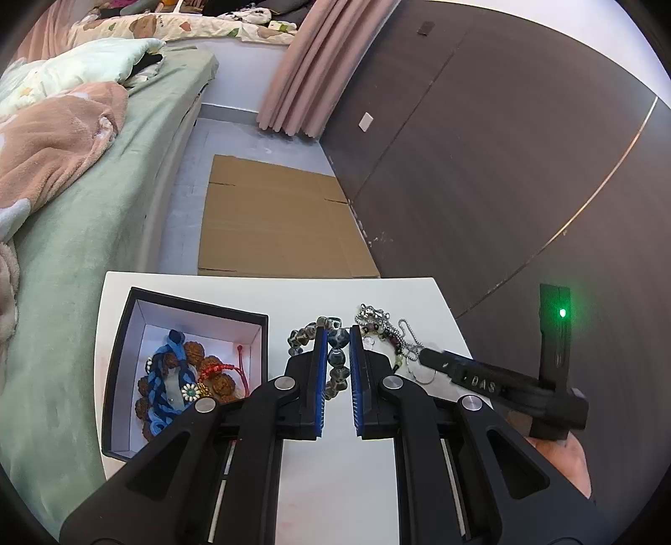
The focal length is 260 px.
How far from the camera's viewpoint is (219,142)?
1.169 m

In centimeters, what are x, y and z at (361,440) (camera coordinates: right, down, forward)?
(2.4, 16.0, 20.2)

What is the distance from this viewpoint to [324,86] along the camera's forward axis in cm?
125.2

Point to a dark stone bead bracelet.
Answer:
(336, 359)

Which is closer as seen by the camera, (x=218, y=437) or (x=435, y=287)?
(x=218, y=437)

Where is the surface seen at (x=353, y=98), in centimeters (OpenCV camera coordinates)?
(10.7, -100.1, 127.8)

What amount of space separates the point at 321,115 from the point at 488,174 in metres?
1.145

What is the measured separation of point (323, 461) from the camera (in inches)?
6.95

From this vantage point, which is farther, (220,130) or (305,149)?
(305,149)

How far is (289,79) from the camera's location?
1108 millimetres

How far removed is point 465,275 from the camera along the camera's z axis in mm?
718

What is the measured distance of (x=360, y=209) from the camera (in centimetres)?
120.1

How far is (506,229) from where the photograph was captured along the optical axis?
23.49 inches

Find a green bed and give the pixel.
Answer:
[84, 251]

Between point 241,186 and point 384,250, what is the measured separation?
2.198 ft

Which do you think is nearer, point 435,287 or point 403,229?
point 435,287

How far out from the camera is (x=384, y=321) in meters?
0.300

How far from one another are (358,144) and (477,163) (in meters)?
0.716

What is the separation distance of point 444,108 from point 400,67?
0.423 m

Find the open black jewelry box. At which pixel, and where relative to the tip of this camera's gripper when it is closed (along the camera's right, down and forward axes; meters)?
[125, 335], offset (-0.141, 0.010, -0.004)

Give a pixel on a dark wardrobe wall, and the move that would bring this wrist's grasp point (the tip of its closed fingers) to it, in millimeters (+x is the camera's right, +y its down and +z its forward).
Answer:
(503,167), offset (490, -331, 463)
